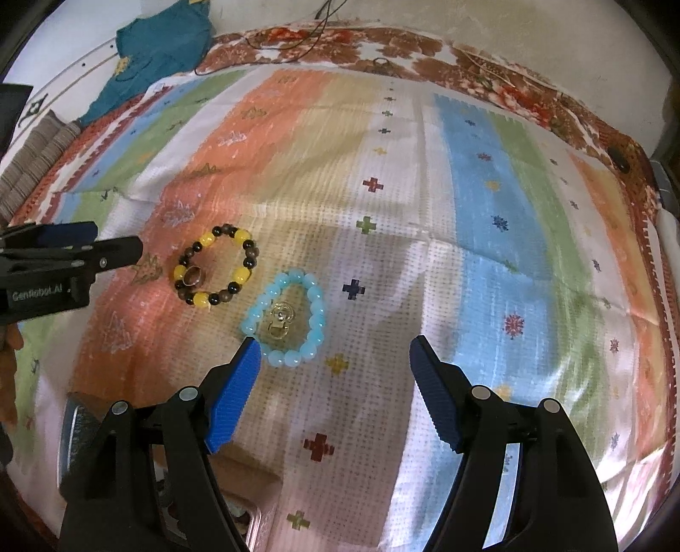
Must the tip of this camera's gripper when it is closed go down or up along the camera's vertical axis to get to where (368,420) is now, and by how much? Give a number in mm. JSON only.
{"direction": "down", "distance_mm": 54}

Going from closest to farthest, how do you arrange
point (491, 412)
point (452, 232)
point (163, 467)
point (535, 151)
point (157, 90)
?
1. point (491, 412)
2. point (163, 467)
3. point (452, 232)
4. point (535, 151)
5. point (157, 90)

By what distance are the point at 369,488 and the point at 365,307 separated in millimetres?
126

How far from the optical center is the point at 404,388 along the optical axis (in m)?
0.157

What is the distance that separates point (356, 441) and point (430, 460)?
2.10 inches

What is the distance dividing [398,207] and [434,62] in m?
0.541

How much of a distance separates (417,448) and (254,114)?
423mm

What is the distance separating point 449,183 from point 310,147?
0.528 feet

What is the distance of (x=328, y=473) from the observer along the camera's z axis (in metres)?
0.132

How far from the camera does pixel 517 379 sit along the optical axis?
0.531 feet

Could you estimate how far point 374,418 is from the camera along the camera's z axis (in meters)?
0.148

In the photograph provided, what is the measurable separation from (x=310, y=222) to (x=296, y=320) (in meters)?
0.086

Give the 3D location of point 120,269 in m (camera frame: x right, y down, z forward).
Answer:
(-0.216, -0.008, 0.191)

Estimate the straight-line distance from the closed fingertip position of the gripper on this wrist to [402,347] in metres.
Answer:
0.061

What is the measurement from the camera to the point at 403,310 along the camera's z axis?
18.4cm

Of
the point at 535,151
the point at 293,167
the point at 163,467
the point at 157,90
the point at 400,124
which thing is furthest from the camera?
the point at 157,90

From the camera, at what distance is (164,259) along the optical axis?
0.202m

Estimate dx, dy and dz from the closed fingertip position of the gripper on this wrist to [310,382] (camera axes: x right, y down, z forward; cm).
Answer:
(-2.0, 3.3, 3.3)

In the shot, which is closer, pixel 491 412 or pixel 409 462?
pixel 491 412

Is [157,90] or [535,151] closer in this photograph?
[535,151]

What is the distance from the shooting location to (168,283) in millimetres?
192

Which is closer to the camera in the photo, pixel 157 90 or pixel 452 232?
pixel 452 232

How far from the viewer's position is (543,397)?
0.502 ft

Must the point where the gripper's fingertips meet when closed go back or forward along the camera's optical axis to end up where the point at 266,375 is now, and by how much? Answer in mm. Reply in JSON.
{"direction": "forward", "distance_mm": 35}

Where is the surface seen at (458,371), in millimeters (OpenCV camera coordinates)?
(45, 35, 86)

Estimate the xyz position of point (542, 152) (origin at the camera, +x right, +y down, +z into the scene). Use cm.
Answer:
(37.7, -23.3, 33.5)

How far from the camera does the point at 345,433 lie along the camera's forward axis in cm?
14.4
